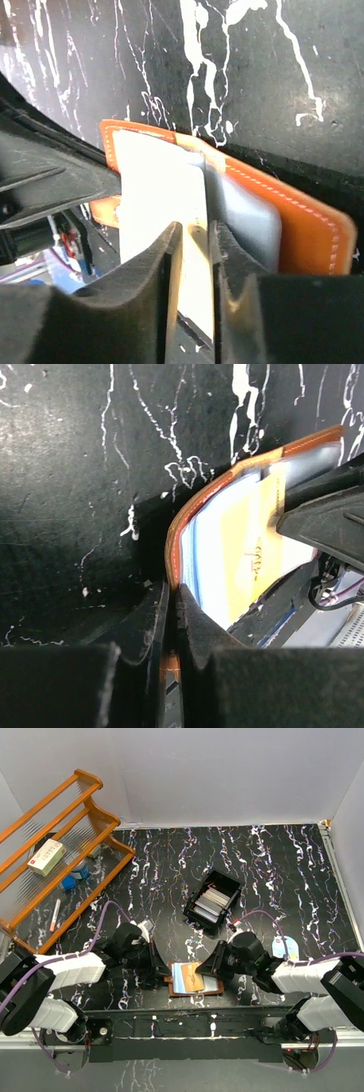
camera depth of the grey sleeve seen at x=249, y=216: 12.7cm.
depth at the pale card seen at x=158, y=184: 17.3cm.
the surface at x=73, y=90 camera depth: 28.2cm.
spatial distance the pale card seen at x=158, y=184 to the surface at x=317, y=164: 8.6cm.
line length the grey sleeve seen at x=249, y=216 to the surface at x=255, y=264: 3.7cm.
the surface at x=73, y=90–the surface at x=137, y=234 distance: 14.2cm.
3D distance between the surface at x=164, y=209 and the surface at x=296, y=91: 9.2cm.
